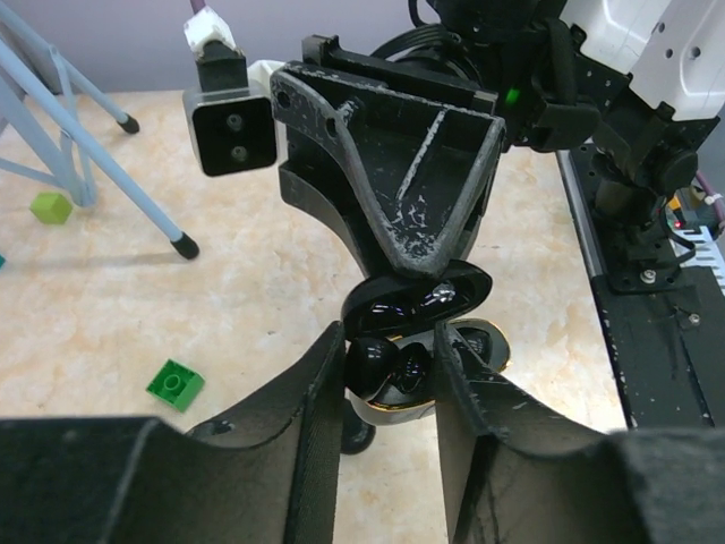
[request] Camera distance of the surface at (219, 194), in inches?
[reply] 22.4
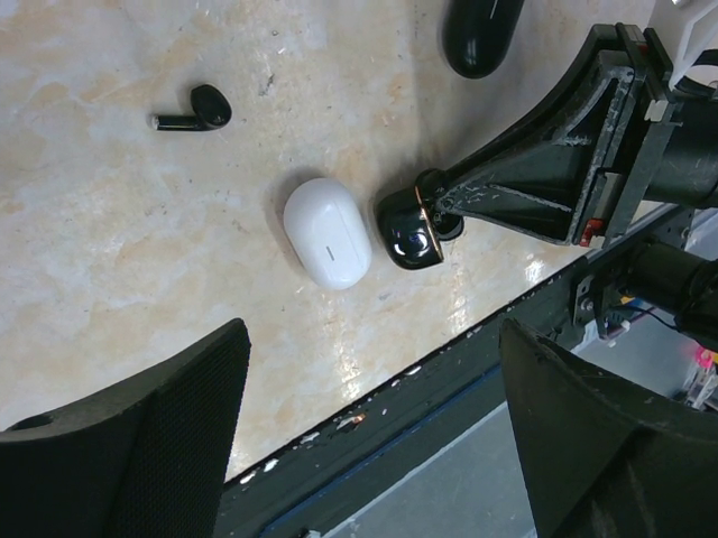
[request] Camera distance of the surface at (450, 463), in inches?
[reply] 18.5
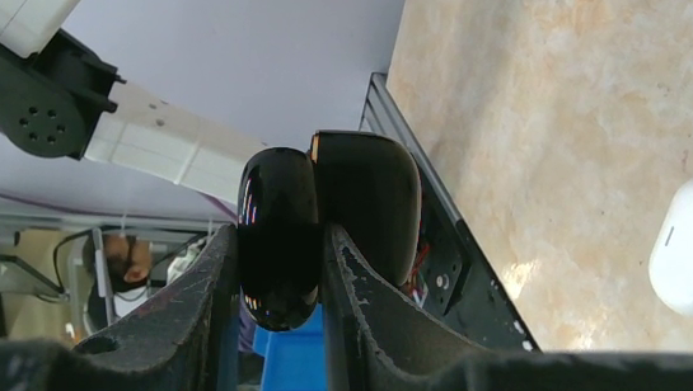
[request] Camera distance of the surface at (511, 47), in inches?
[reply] 17.7
